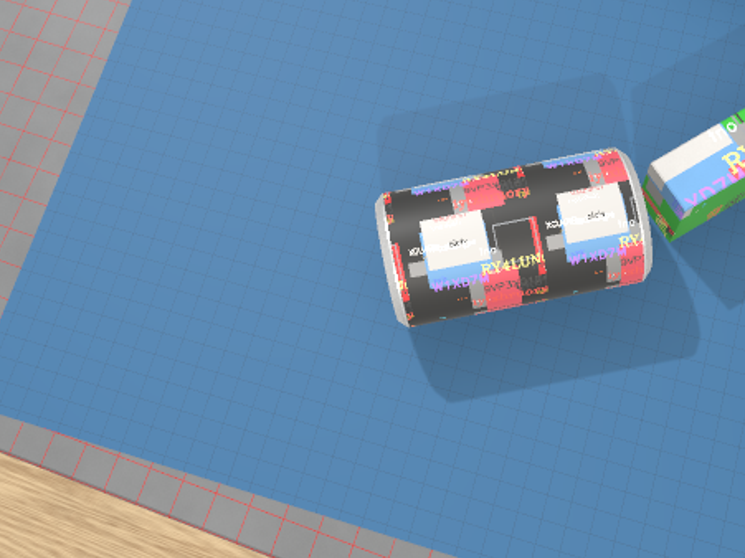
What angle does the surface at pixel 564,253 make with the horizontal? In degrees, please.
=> 38°
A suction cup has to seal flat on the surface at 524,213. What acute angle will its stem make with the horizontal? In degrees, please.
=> 90°
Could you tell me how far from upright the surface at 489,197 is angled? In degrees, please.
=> 68°
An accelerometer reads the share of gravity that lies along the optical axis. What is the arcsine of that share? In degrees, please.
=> 74°
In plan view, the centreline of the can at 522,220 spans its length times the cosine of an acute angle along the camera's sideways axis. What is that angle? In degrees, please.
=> 10°
